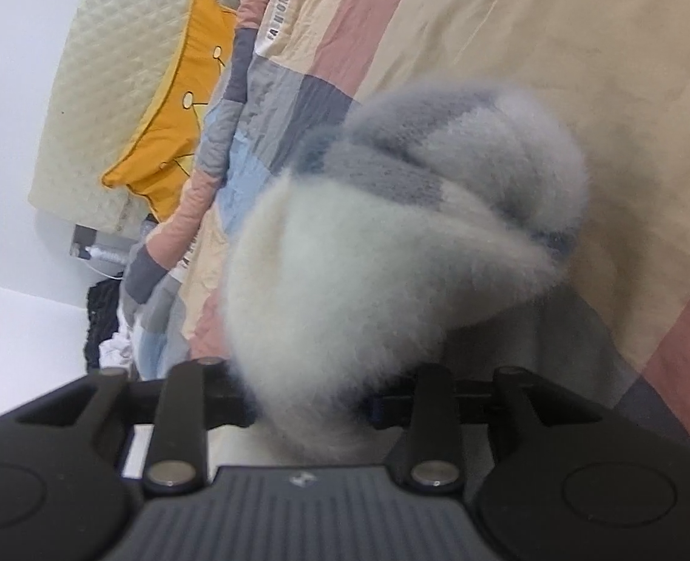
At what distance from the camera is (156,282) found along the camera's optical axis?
1021 millimetres

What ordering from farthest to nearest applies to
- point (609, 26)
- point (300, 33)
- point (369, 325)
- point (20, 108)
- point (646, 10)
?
point (20, 108) → point (300, 33) → point (609, 26) → point (646, 10) → point (369, 325)

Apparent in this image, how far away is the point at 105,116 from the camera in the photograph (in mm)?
1201

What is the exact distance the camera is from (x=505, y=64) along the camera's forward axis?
0.292 m

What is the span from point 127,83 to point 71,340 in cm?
106.4

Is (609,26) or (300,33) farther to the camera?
(300,33)

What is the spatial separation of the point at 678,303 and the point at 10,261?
6.708 feet

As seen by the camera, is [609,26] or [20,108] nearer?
[609,26]

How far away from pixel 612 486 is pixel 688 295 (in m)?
0.174

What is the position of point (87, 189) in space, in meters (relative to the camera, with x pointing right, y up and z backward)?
(-0.878, 0.299, -1.331)

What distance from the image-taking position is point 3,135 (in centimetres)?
120.9

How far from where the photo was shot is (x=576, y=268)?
0.752 feet

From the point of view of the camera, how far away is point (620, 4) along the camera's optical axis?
205 mm

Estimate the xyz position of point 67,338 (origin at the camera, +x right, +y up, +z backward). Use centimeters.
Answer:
(-112.6, -26.4, -158.0)

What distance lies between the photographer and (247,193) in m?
0.792

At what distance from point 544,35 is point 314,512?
12.80 inches

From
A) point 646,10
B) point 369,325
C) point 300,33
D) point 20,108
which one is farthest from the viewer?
point 20,108

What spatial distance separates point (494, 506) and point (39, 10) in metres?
1.647

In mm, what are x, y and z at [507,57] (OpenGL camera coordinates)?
(125, 162, -291)

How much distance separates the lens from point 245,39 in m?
0.840

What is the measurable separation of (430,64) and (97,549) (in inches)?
16.37

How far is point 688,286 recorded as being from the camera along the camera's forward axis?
17.0 centimetres
